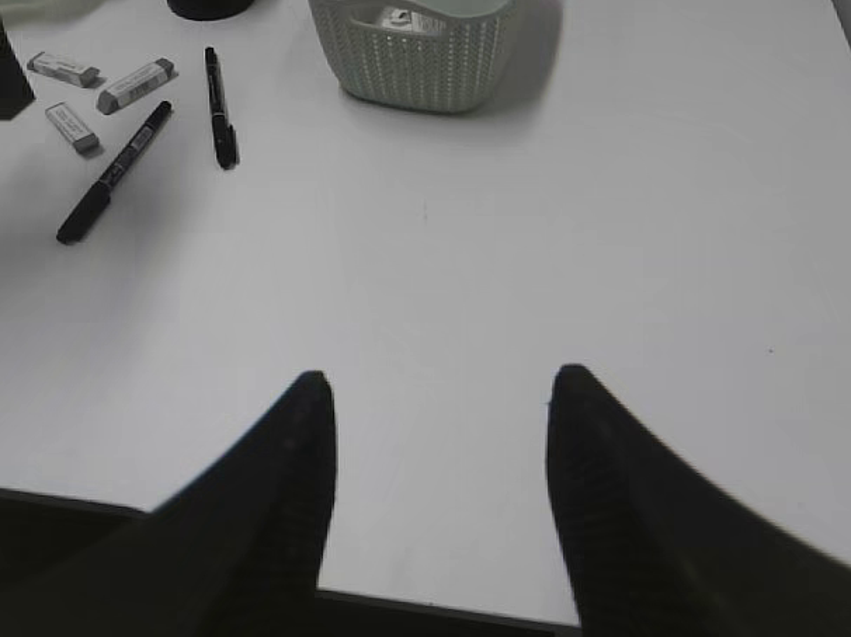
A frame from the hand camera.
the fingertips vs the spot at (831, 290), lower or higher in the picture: lower
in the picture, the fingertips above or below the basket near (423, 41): below
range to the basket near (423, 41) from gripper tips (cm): 38.4
